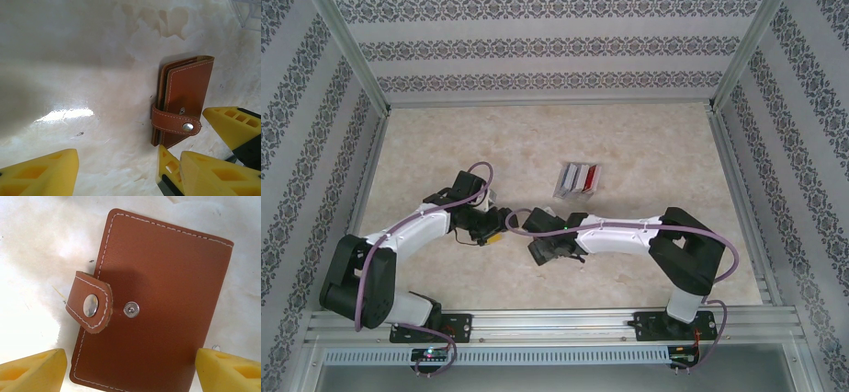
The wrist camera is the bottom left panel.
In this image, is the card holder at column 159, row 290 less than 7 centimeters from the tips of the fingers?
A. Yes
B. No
A
